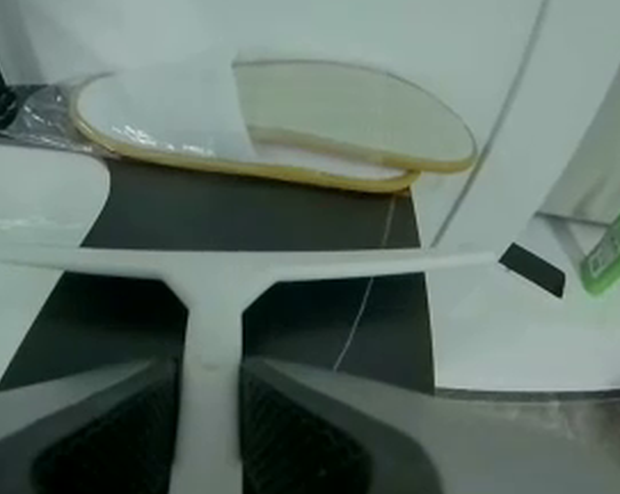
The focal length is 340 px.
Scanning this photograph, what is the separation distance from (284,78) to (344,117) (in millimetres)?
62

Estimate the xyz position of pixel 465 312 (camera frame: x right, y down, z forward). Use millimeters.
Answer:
(361, 155, 827)

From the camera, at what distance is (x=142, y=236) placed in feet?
0.645

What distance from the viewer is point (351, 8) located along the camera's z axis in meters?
0.232

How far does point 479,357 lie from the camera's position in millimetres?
826

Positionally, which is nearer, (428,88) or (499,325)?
(428,88)

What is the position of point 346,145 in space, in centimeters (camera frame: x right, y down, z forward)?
(2.5, -6.4, 22.2)

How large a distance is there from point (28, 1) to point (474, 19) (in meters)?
0.409

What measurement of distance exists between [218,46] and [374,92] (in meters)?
0.138

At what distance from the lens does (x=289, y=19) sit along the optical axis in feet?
0.786

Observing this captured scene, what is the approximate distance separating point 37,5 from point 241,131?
0.258 meters

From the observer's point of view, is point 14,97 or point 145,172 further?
point 14,97

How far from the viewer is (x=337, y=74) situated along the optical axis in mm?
258

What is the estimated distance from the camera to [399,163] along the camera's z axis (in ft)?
0.706

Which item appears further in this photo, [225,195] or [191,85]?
[191,85]

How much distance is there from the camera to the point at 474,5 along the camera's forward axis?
0.744ft

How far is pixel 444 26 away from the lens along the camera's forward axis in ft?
0.792

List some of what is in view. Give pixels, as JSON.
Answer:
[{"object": "squeegee", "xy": [227, 264]}]
